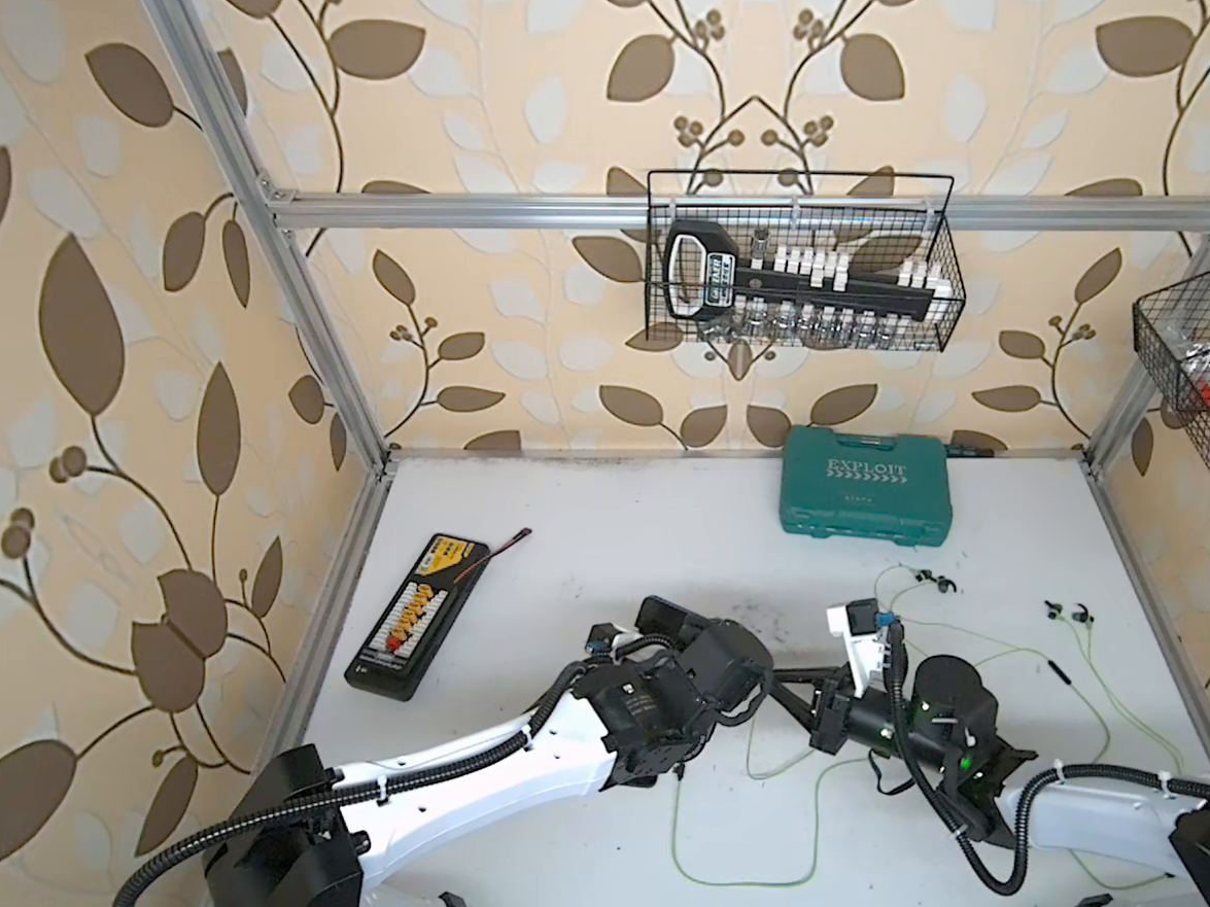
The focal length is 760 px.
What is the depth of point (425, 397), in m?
1.19
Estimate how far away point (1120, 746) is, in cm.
92.6
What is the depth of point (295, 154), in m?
0.91
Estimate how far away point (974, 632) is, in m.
1.02
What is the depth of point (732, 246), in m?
0.84
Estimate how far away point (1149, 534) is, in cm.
117.0
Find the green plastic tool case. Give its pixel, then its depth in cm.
(899, 490), 112.7 cm
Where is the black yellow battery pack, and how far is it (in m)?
(399, 653), 0.959 m
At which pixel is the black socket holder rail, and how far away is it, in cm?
(782, 289), 85.2 cm
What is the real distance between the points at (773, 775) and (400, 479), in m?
0.75
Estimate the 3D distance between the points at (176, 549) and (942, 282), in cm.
88.1
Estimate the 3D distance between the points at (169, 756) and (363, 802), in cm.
51.3
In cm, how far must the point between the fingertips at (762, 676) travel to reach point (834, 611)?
11.6
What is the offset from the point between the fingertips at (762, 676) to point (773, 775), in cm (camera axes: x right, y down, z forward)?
2.2, 13.5, 9.2
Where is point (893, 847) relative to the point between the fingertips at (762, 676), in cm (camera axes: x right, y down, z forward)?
14.9, 19.8, 3.8
